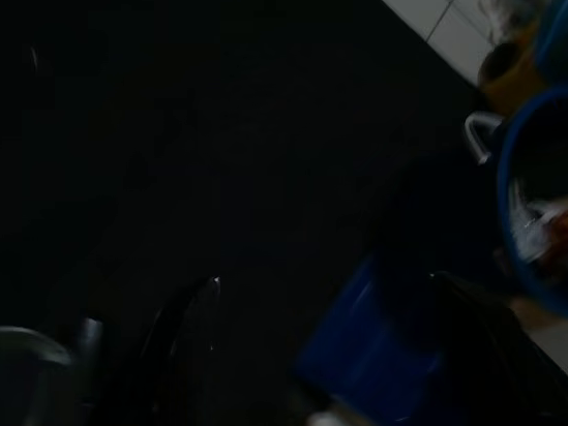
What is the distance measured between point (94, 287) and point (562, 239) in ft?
1.917

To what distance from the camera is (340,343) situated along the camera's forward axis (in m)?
0.596

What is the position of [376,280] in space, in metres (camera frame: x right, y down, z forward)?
(0.137, 0.101, 0.621)

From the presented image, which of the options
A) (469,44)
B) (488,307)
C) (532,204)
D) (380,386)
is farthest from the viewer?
(469,44)

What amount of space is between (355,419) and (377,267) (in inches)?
8.61

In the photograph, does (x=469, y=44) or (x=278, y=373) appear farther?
(x=469, y=44)

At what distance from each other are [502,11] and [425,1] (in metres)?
0.146

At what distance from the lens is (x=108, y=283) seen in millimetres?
566

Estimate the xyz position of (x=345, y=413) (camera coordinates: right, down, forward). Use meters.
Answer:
(0.086, 0.284, 0.587)

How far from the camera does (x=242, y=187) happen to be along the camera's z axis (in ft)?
2.040

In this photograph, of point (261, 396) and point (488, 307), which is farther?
point (261, 396)

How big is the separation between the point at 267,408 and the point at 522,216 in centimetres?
41.1

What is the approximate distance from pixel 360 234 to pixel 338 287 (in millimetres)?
89

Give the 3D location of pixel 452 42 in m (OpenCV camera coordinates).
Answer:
(0.297, -0.299, 0.738)

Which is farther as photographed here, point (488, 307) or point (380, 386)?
point (380, 386)

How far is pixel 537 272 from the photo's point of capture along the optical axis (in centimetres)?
46.9

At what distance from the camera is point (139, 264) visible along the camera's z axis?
0.576 meters

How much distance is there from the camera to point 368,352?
0.599 metres

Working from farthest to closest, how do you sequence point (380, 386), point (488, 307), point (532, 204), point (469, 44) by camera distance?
point (469, 44), point (380, 386), point (532, 204), point (488, 307)

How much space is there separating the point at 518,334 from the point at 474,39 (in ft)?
2.648

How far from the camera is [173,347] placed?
0.254ft

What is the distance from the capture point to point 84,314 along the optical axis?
0.552 meters

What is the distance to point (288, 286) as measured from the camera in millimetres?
608
